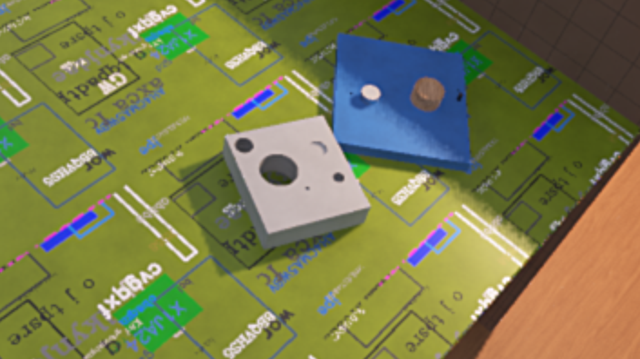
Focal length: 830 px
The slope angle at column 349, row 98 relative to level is 0 deg.
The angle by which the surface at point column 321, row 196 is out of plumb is 90 deg.
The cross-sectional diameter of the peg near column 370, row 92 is 3 cm.
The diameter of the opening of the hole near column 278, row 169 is 5 cm.
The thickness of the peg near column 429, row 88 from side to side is 5 cm.
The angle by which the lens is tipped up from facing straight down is 38 deg.
